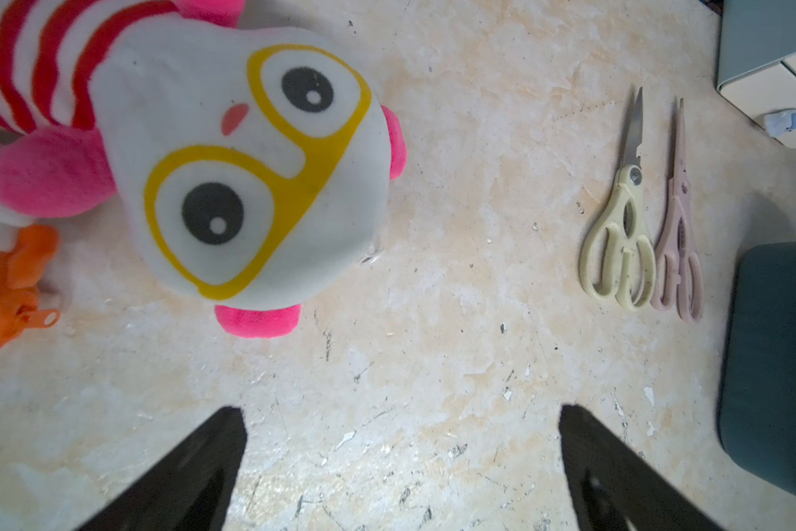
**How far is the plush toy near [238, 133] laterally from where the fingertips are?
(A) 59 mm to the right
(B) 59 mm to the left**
(B) 59 mm to the left

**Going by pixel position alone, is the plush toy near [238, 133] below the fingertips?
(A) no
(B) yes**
(A) no

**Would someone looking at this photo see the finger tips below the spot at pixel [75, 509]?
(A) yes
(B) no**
(B) no

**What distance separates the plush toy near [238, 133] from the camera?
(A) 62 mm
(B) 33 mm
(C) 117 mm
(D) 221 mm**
(C) 117 mm

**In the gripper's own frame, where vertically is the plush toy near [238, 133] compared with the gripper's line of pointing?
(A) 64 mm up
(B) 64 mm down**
(A) 64 mm up

